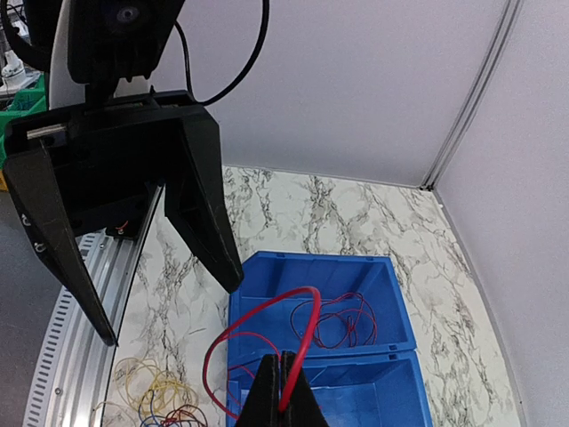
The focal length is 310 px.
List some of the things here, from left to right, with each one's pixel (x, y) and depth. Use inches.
yellow cable: [164, 393]; 13.9 in
blue plastic bin: [268, 275]; 17.4 in
blue plastic bin: [382, 390]; 14.9 in

